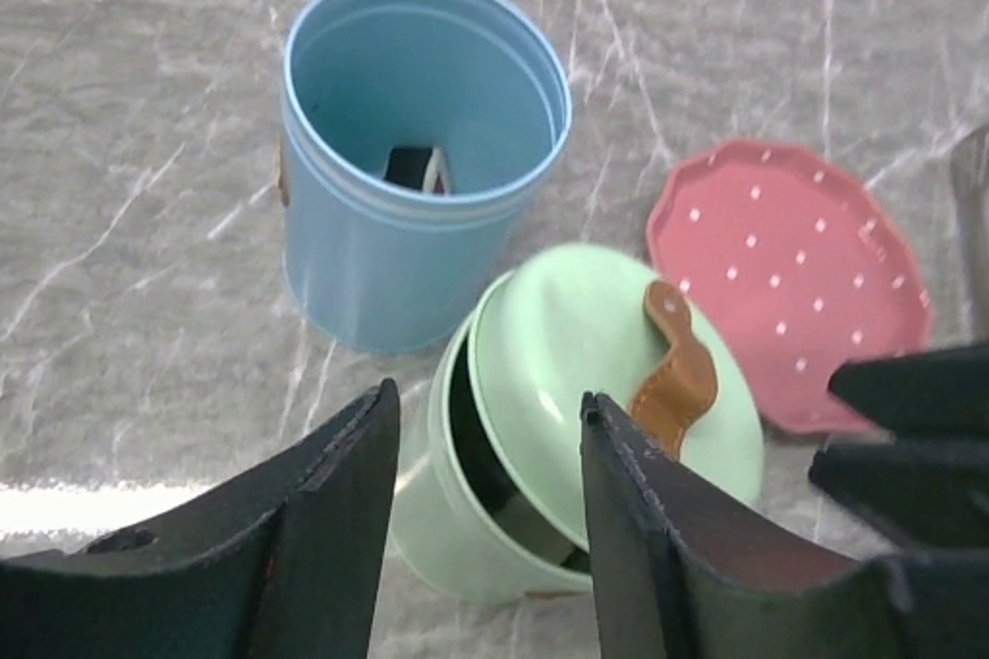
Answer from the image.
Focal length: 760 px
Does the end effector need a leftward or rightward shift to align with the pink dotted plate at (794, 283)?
right

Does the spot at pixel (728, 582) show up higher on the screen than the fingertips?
no

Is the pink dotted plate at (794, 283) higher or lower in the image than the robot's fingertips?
higher

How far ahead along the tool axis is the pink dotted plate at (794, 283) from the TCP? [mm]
239

